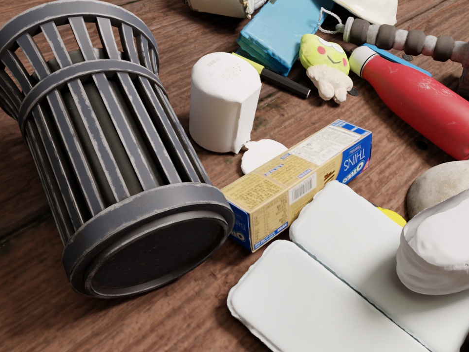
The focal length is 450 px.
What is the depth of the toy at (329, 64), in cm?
66.5
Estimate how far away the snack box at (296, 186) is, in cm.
50.8
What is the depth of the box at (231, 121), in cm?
52.0
